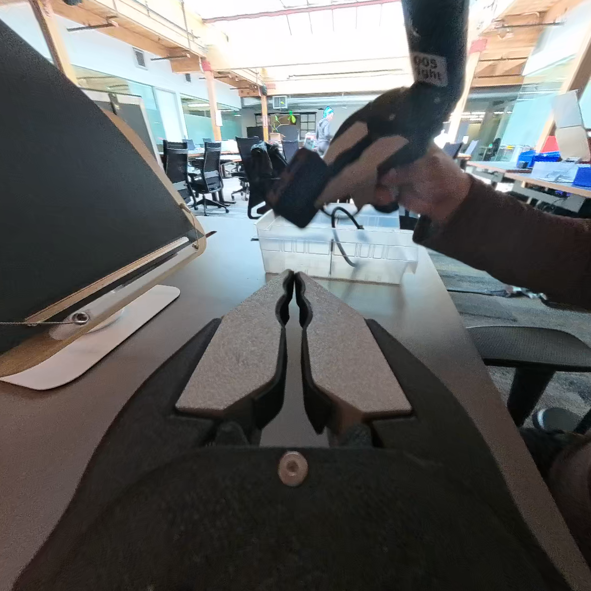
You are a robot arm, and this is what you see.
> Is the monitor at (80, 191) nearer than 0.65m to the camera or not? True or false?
True
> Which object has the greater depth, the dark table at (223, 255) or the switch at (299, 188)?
The dark table
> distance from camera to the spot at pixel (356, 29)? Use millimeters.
4911mm
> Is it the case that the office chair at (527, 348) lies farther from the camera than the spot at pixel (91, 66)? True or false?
False
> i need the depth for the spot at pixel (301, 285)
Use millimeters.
119mm
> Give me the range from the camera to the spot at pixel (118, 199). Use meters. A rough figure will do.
0.31m
